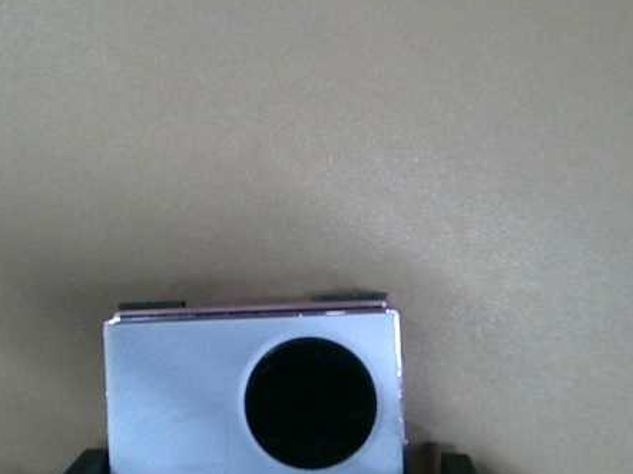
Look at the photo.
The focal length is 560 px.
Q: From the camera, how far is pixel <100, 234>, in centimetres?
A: Looking through the camera, pixel <100, 234> is about 15.4 centimeters away.
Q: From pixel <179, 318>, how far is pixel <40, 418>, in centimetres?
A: Measured point to point, pixel <179, 318> and pixel <40, 418> are 5.5 centimeters apart.
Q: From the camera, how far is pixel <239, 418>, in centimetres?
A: Relative to the camera, pixel <239, 418> sits at a depth of 13.2 centimeters.
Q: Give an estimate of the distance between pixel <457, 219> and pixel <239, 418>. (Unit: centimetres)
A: Straight-line distance, pixel <457, 219> to pixel <239, 418>: 7.7 centimeters.
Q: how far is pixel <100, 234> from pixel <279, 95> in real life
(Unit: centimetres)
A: Measured point to point, pixel <279, 95> and pixel <100, 234> are 6.3 centimeters apart.
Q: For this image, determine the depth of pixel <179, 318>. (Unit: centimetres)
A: The distance from the camera to pixel <179, 318> is 13.6 centimeters.
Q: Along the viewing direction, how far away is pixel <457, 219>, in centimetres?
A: Pixel <457, 219> lies at roughly 15.2 centimeters from the camera.
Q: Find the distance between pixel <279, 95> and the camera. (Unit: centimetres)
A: Pixel <279, 95> appears at a camera distance of 15.6 centimeters.
